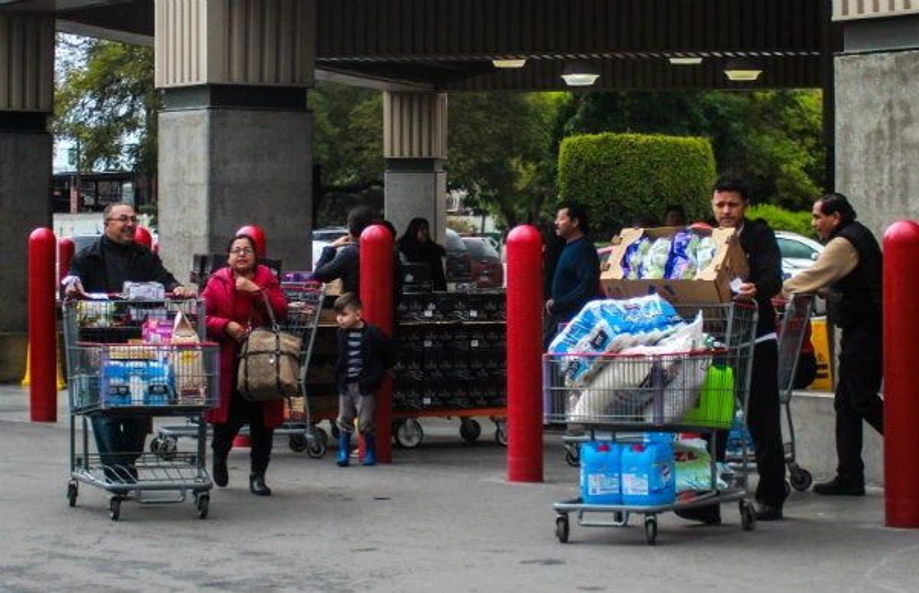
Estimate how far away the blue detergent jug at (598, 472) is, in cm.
1033.6
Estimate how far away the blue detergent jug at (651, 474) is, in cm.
1024.2
